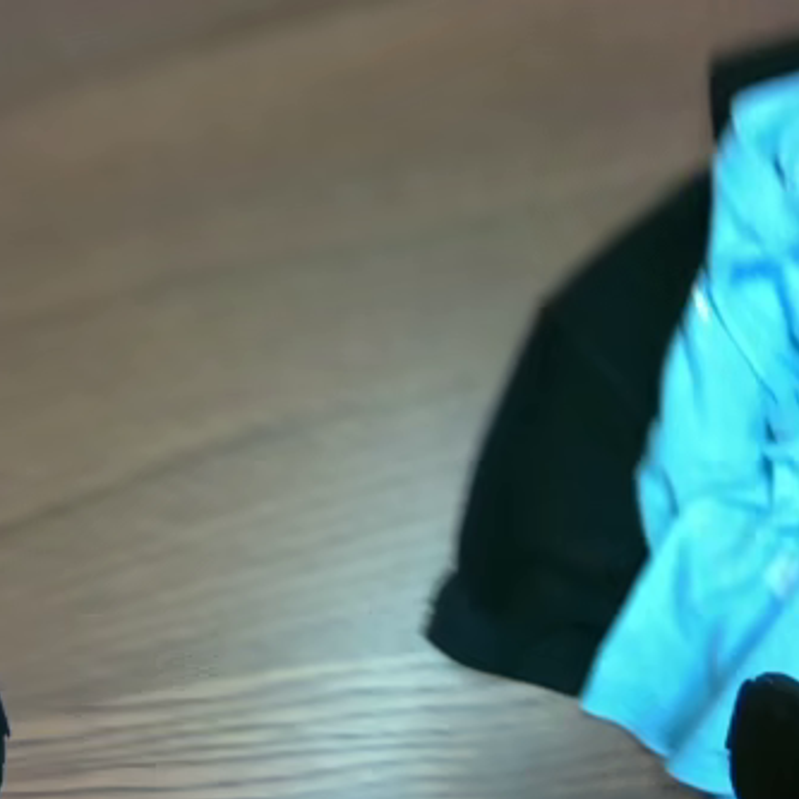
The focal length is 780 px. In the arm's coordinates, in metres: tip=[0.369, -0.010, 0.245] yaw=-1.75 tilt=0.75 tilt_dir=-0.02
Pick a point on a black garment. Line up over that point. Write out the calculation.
Black garment: pixel (550, 541)
Spot straight below the gripper: (451, 691)
Gap right in the image: about 0.045 m
Gap up in the image: about 0.063 m
Image right, in the arm's axes = (cos(yaw), sin(yaw)) = (cos(-1.75), sin(-1.75)) = (-0.178, -0.984)
Image up, in the arm's axes = (-sin(yaw), cos(yaw)) = (0.984, -0.178)
Move = gap right * image right + gap up * image up = 0.045 * (-0.178, -0.984) + 0.063 * (0.984, -0.178) = (0.054, -0.055) m
Goal = tip + move = (0.369, -0.010) + (0.054, -0.055) = (0.423, -0.065) m
Distance to move = sqrt(0.054^2 + (-0.055)^2) = 0.077 m
Lined up to begin with (within 0.02 m)? 0.077 >= 0.02, so no
